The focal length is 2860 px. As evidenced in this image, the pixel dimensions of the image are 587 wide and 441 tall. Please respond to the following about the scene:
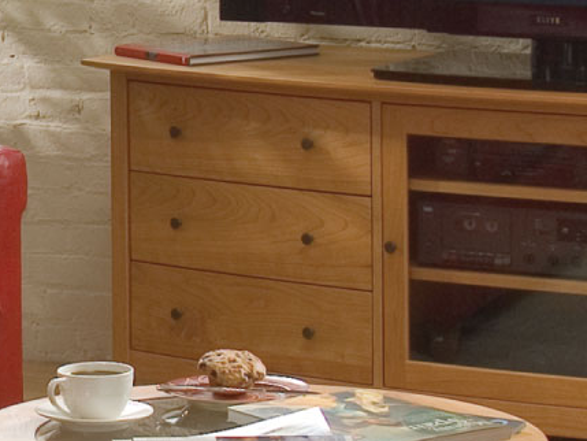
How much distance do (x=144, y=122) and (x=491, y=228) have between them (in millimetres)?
641

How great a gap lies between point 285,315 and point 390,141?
374 millimetres

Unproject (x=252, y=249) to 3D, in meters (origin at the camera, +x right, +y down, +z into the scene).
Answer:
(-0.07, 0.05, 4.93)

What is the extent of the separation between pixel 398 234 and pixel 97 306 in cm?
97

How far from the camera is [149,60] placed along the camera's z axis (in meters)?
4.96

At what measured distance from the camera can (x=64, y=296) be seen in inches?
221

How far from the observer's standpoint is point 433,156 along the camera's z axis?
4.82 m

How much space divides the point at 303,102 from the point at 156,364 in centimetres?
59

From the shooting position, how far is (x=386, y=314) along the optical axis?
15.9 ft

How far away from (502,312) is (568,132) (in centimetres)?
34

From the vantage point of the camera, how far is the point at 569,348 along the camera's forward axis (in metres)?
4.79

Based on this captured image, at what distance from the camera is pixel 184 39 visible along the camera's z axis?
5.22m

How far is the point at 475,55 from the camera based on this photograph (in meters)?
5.13

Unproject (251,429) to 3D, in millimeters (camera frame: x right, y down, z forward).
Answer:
(-46, 223, 3074)

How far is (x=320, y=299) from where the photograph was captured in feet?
16.0

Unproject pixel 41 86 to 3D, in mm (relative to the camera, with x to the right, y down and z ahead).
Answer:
(-487, -259, 5527)

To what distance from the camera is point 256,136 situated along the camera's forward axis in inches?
192

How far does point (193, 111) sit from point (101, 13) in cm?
59
